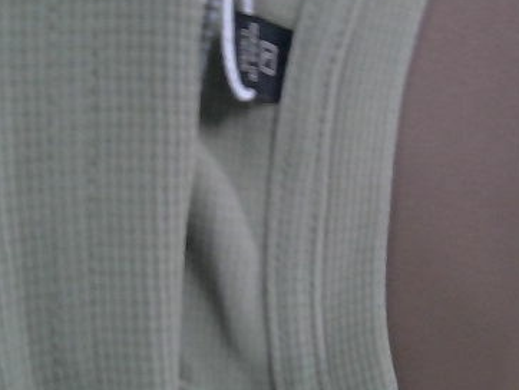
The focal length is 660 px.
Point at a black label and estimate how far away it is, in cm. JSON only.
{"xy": [263, 40], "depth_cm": 13.8}
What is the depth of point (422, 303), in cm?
15.5
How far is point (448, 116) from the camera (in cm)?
15.0
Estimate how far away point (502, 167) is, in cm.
15.6
